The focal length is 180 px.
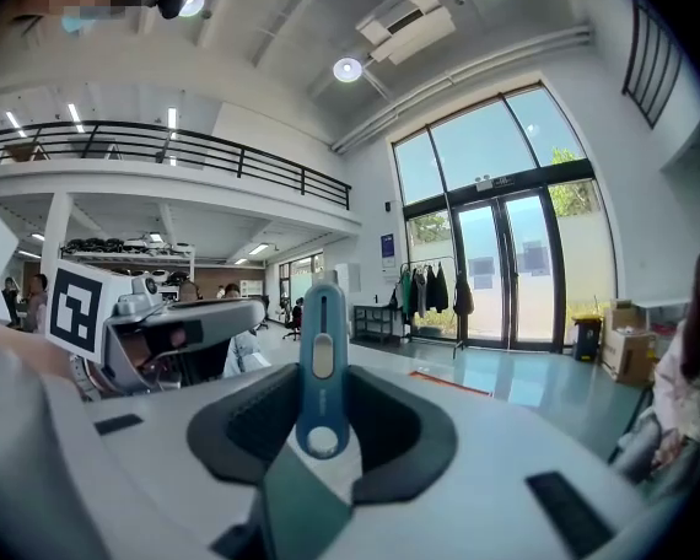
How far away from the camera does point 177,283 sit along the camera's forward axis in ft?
6.01

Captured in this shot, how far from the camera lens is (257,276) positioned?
19.289ft

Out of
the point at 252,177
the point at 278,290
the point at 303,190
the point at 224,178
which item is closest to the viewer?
the point at 224,178

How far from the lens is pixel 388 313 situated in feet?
11.54

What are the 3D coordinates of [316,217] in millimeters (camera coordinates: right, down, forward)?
(-621, -1167, 3317)

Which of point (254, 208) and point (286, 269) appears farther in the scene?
point (286, 269)

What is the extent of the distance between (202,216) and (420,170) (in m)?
4.42

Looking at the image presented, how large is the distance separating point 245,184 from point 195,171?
2.450ft

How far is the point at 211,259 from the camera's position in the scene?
518.0cm

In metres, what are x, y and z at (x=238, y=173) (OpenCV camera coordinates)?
(-1.778, -1.755, 2.445)

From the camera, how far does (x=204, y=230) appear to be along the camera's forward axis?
3286 millimetres

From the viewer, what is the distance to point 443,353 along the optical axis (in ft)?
8.99

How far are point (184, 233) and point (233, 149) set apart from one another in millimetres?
2282

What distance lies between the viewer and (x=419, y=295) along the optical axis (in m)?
3.02

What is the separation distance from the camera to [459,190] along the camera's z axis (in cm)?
284.6

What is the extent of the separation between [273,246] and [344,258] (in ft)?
6.36

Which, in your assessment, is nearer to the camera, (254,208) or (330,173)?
(254,208)
